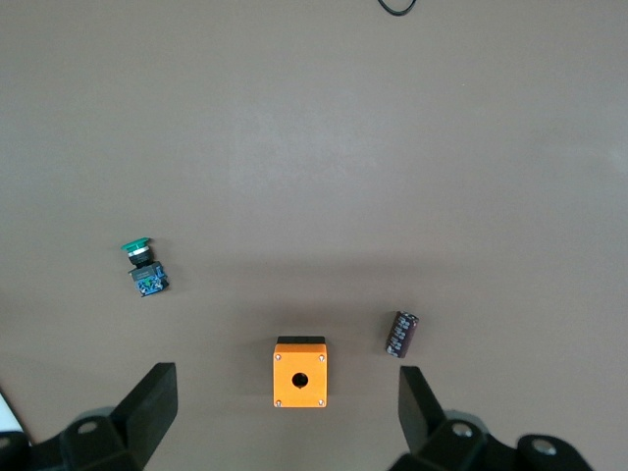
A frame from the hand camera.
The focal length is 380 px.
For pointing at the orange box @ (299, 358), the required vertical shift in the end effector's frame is down.
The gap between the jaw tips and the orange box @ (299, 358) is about 14.3 in.
